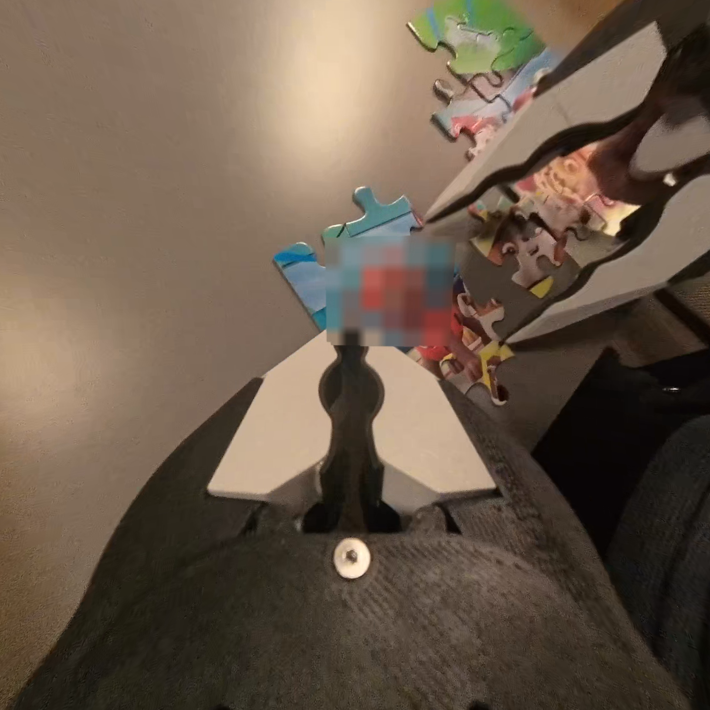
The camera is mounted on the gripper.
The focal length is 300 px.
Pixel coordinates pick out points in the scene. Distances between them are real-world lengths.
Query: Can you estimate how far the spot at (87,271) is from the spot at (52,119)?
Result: 7.7 cm
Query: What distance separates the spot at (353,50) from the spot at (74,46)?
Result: 15.0 cm
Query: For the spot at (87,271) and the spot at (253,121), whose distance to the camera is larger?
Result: the spot at (253,121)
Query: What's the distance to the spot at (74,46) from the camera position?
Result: 14.7 cm
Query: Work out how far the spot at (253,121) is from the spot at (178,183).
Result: 5.6 cm
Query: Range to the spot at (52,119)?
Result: 13.9 cm
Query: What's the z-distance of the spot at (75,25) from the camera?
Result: 14.9 cm
